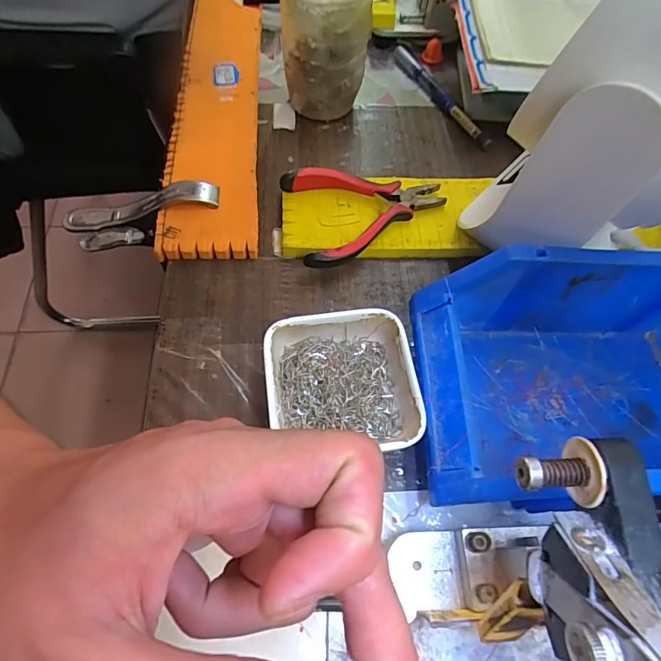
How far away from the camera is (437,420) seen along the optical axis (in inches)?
9.13

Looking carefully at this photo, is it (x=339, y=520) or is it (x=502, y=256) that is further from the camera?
(x=502, y=256)

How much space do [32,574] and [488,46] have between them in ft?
1.404

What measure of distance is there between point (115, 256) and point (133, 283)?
0.077m

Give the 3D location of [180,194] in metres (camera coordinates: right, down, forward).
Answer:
(-0.104, -0.094, 0.309)

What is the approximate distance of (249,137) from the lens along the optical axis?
1.151 feet

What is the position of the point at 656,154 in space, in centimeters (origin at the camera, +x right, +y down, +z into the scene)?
(13.7, -7.4, 18.6)

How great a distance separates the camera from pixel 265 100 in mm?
398

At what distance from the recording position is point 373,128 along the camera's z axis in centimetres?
38.1

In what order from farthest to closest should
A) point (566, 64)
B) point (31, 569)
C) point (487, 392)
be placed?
1. point (487, 392)
2. point (566, 64)
3. point (31, 569)

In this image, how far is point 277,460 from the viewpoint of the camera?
0.103m

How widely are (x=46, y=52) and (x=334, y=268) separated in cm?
49.7

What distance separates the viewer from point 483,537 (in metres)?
0.211

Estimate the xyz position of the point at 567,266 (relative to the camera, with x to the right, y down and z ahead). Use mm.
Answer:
(122, -33, 229)

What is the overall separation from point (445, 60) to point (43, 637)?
49.2 centimetres

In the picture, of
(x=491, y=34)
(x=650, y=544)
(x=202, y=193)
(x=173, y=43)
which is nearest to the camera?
(x=650, y=544)

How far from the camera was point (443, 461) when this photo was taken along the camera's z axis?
21.9 centimetres

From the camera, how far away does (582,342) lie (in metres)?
0.289

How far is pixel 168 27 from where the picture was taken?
1.798 ft

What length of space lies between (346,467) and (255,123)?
1.104 ft

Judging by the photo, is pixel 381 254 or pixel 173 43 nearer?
pixel 381 254

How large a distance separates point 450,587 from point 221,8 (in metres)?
0.562

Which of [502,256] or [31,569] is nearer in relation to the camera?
[31,569]
